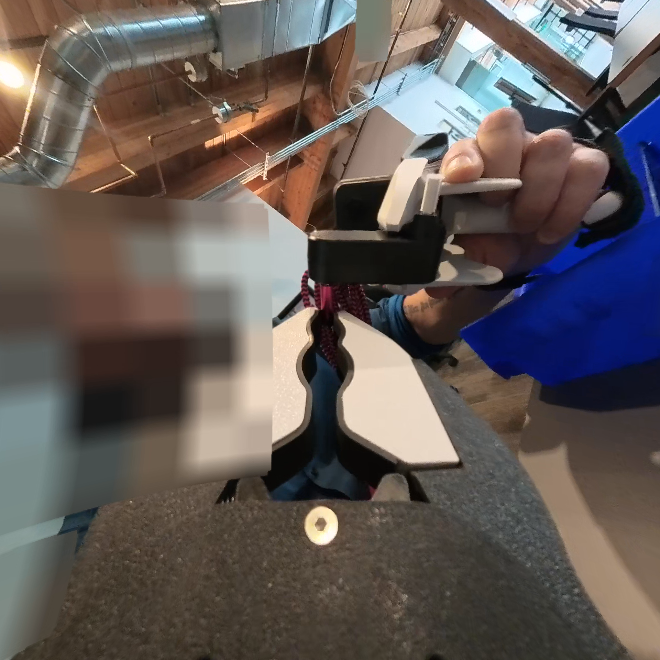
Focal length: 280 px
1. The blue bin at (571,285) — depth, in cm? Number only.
19
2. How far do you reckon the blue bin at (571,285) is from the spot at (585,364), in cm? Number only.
9
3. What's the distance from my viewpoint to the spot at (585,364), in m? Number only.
0.23
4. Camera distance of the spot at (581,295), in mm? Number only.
191
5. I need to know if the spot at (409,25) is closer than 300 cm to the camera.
nope
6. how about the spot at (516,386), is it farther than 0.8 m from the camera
yep
